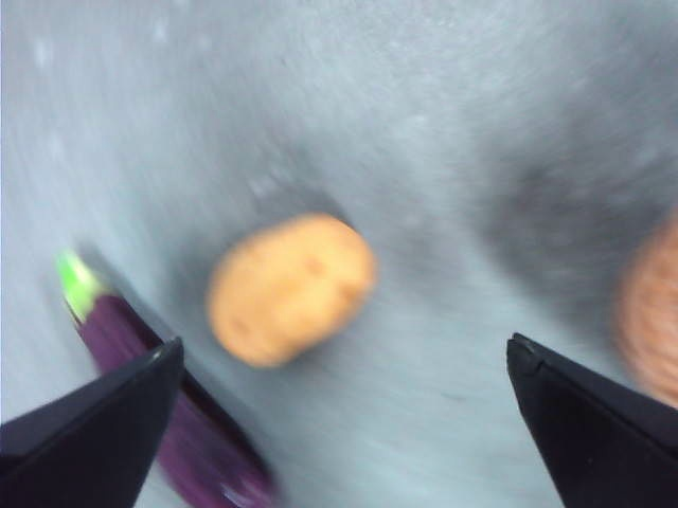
[INFO] camera-to-table near <445, 191> distance (inches): 12
[INFO] camera-to-potato near <288, 289> distance (inches): 9
[INFO] which farther the eggplant near <199, 442> vs the spot at <358, 375>: spot at <358, 375>
[INFO] range to the green stem near <74, 277> (inches): 11
[INFO] measured depth of the spot at <178, 88> (inches): 13
